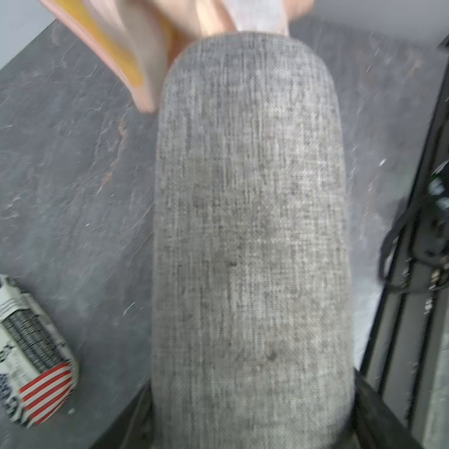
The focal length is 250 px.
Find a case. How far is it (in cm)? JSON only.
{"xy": [251, 232], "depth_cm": 6.9}
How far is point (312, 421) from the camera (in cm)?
6.8
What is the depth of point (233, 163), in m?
0.07
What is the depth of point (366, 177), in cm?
33.0
